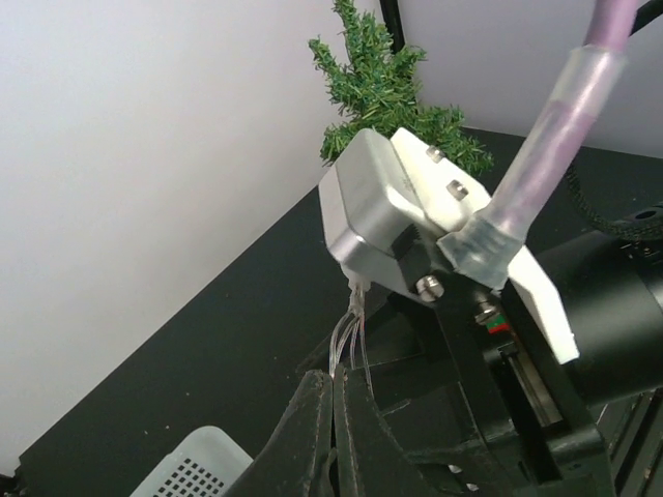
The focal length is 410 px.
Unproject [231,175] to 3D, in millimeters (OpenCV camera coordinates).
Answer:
(-206, -154, 822)

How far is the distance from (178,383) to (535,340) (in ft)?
2.330

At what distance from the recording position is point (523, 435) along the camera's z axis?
114mm

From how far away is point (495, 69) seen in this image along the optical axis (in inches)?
34.85

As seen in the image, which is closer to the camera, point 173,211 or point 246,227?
point 173,211

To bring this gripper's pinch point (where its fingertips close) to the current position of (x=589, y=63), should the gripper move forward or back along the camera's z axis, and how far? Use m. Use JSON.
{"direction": "back", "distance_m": 0.022}

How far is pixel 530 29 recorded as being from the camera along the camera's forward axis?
78.0 centimetres

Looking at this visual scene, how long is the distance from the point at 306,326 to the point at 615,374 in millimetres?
609

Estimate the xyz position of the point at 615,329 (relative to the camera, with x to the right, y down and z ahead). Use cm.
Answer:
(8.7, 2.4, 12.3)

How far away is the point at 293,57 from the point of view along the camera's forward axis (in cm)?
82.6

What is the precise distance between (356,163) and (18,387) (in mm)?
820

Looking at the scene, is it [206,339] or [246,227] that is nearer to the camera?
[206,339]

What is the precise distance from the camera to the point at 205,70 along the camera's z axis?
0.712 meters

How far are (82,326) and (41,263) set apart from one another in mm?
139

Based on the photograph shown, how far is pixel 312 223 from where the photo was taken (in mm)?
899

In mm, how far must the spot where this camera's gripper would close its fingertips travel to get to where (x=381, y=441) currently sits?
36

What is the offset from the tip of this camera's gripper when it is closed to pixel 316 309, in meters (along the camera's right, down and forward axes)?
(-0.030, 0.070, 0.635)

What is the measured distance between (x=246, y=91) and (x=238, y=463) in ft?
2.097

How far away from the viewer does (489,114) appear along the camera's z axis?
3.201 ft

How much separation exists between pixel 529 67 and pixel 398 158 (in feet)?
2.954

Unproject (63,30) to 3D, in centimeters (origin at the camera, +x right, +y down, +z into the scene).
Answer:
(-37.4, -30.7, 55.8)

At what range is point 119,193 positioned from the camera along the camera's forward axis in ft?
2.238

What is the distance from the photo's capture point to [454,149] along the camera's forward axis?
456 mm

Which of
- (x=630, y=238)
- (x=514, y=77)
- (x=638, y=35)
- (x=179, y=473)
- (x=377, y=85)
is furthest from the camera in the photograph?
(x=514, y=77)

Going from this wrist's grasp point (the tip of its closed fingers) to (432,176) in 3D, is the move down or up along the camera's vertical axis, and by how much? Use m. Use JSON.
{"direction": "up", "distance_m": 0.051}

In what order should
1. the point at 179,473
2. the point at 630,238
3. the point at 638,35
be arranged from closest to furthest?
the point at 630,238
the point at 179,473
the point at 638,35

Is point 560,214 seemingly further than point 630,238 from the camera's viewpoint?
Yes
